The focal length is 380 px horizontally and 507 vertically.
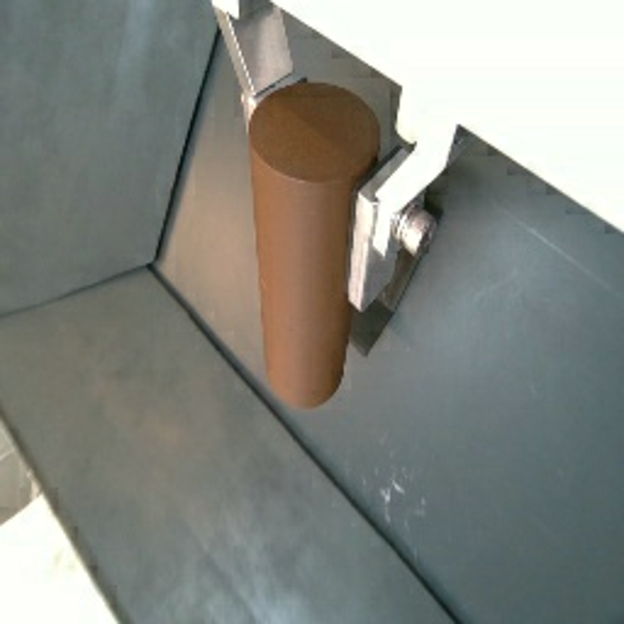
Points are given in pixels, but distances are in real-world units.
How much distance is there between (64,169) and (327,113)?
40.2 centimetres

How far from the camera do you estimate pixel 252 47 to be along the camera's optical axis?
127mm

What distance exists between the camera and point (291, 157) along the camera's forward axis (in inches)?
4.59

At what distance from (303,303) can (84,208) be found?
0.399 meters

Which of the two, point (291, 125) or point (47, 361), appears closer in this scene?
point (291, 125)

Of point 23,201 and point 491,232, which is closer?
point 491,232

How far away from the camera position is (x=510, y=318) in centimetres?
30.1

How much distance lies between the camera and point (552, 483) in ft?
0.991

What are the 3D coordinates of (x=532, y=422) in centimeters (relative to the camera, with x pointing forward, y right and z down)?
(30.3, 18.3, 6.7)

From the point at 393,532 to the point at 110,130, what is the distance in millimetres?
433

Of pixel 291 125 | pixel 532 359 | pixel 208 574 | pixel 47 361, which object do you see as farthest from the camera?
pixel 47 361

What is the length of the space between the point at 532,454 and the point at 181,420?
13.35 inches

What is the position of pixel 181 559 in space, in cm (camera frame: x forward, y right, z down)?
(37.1, -12.1, 18.2)

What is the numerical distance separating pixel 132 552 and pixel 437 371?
0.322 m

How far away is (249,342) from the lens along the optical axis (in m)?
0.431

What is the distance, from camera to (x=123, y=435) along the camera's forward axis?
0.414 metres

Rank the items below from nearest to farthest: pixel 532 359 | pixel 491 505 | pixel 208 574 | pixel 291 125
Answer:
pixel 291 125
pixel 532 359
pixel 491 505
pixel 208 574

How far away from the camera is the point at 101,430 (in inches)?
16.38

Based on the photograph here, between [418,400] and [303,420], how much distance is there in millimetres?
126

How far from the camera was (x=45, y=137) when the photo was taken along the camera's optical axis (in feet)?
1.313

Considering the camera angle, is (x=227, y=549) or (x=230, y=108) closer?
(x=227, y=549)

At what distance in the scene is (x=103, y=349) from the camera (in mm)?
449

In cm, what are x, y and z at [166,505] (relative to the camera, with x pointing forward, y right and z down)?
(38.8, -14.2, 14.9)
